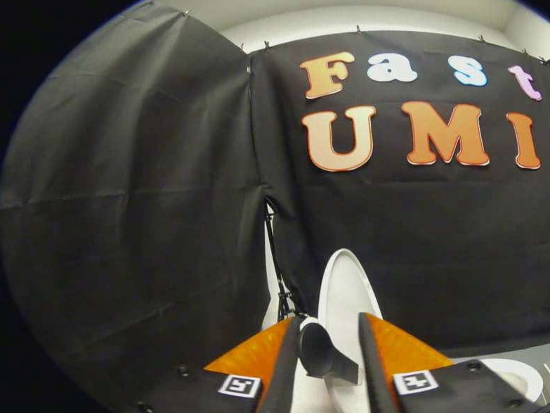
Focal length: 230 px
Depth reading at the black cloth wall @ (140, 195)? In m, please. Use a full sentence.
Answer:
The black cloth wall @ (140, 195) has a depth from the camera of 0.686 metres.
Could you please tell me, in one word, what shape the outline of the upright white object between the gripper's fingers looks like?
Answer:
Oval
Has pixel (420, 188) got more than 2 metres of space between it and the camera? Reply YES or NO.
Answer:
NO
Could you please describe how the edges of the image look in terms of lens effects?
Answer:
The view looks like a wide fisheye shot, with dark, curved corners on the left.
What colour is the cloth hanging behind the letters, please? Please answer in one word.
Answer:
Black
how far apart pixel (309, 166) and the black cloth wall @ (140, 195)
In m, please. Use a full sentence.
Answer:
The vector from pixel (309, 166) to the black cloth wall @ (140, 195) has a length of 0.817 metres.
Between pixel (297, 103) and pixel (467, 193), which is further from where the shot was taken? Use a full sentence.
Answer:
Between pixel (297, 103) and pixel (467, 193), the one that lies farther from the camera is pixel (297, 103).
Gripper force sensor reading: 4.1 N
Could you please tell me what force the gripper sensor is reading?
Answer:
4.1 N
